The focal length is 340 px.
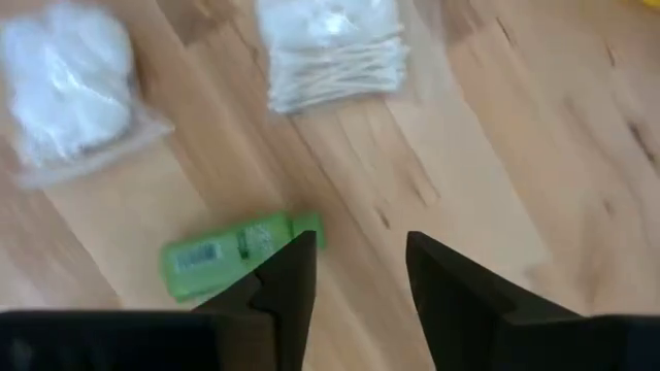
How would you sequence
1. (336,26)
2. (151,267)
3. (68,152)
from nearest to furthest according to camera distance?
(336,26)
(68,152)
(151,267)

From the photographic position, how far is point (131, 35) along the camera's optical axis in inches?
7.95

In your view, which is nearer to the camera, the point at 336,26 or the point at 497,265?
the point at 336,26

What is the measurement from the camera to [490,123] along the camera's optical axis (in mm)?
202

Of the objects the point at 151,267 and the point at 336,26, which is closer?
the point at 336,26

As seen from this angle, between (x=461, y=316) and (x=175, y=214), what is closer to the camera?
(x=461, y=316)

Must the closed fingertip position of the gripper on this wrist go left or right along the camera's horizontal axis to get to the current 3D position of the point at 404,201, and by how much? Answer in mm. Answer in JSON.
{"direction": "right", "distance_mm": 35}

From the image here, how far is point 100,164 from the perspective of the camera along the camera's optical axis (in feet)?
0.687

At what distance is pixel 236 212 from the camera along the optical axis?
0.699ft

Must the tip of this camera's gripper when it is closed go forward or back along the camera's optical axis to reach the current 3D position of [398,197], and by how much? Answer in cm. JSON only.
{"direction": "forward", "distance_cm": 10.0}

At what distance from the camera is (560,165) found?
0.204 metres

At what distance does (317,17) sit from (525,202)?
164 millimetres

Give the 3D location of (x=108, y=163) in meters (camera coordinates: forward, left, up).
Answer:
(0.211, 0.141, 0.015)

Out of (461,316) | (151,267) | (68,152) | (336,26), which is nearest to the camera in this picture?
(461,316)

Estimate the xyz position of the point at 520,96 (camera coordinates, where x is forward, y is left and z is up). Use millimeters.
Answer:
(200, -114, 55)

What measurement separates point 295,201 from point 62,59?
5.99 inches

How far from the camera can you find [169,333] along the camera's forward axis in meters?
0.035

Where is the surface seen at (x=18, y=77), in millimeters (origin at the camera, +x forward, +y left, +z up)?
(187, 176, 62)

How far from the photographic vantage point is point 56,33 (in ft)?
0.597

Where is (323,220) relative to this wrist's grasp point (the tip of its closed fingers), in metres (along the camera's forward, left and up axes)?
(0.103, 0.015, -0.002)

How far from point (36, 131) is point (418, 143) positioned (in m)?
0.224

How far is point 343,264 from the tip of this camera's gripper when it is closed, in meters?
0.110

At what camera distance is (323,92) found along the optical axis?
19.7cm

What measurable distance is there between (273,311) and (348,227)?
154mm

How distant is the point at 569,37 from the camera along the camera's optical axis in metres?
0.195

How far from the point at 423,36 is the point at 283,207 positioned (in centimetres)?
13.3

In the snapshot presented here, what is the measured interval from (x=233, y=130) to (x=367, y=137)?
8.3 cm
